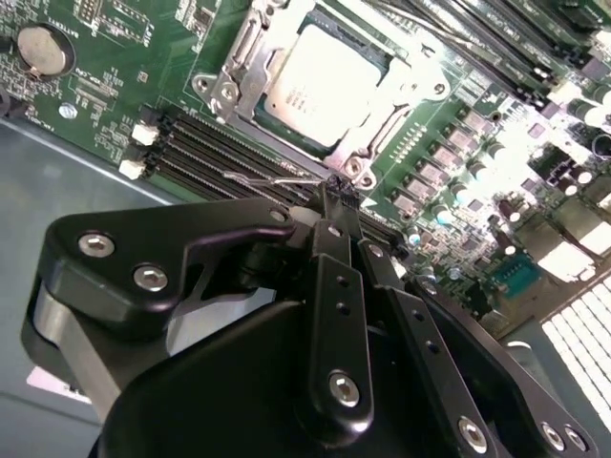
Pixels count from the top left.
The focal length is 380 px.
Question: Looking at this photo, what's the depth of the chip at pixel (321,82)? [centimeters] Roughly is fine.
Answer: 17 cm

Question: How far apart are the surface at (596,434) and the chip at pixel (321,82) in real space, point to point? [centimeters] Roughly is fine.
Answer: 19 cm

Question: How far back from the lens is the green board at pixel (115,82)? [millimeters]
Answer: 176 mm

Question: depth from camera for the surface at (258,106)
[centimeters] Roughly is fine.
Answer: 18 cm

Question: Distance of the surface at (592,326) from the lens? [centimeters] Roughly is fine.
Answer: 18 cm

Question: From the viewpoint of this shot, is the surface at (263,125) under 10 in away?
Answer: Yes

